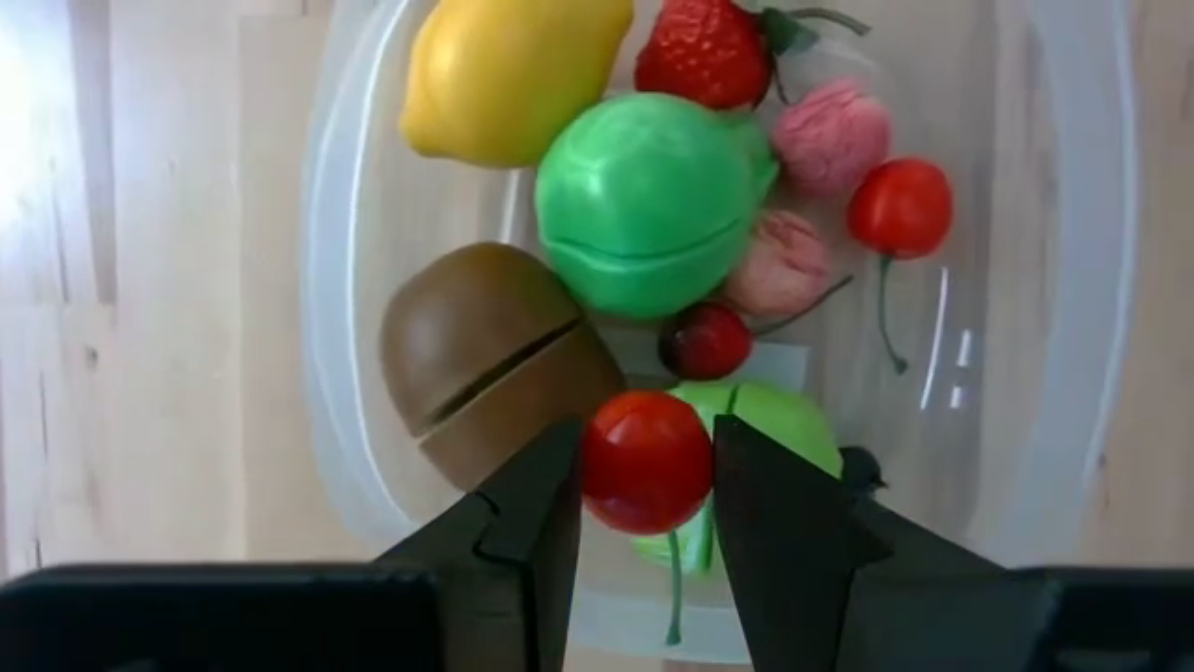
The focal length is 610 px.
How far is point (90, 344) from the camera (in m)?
0.192
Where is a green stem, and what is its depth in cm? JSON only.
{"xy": [885, 260], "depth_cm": 15.7}
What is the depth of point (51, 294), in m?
0.192
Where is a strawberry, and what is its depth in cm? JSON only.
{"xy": [715, 45], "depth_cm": 14.2}
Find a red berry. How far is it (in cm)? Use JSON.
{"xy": [706, 338], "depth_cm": 15.2}
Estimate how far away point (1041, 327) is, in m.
0.155
